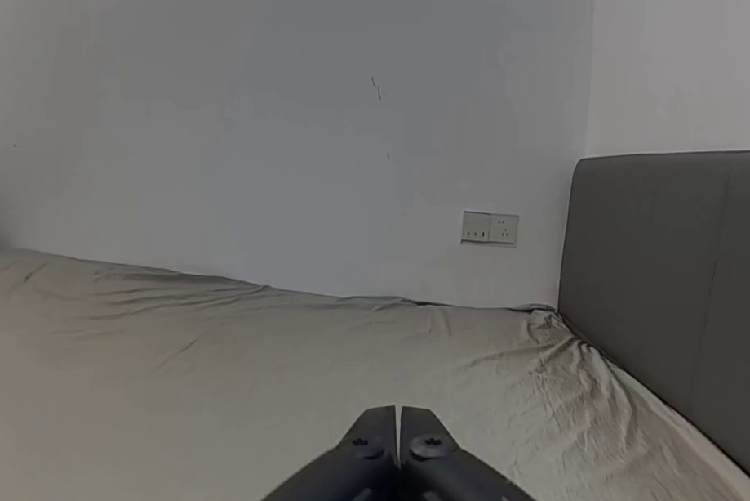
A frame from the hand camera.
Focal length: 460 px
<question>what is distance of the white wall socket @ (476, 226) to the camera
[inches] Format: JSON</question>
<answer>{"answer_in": 55.5}</answer>
